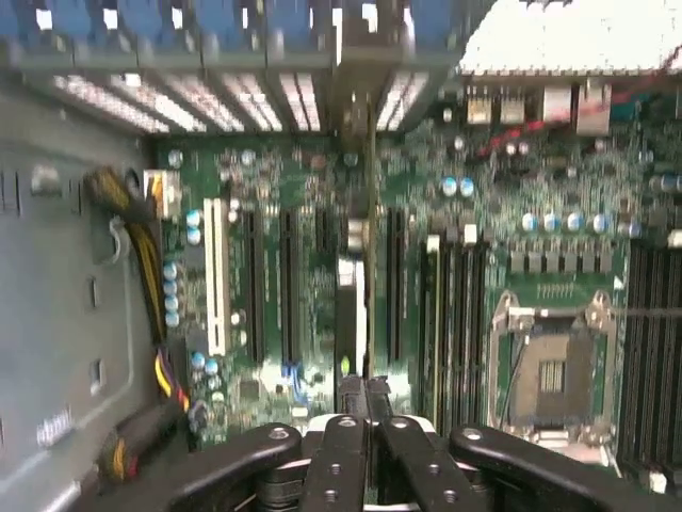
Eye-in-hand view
depth offset the point at (309, 262) relative to the point at (396, 24): 0.12 metres
depth of the point at (409, 253): 0.24 metres
the point at (622, 421) to the point at (597, 114) depth separation: 0.04 metres
the point at (161, 35) z-depth: 0.12 metres
depth of the point at (536, 435): 0.25 metres
the point at (161, 35) ↔ the point at (396, 24) distance: 0.07 metres
Euclidean the point at (536, 435)–the point at (622, 421): 0.05 metres
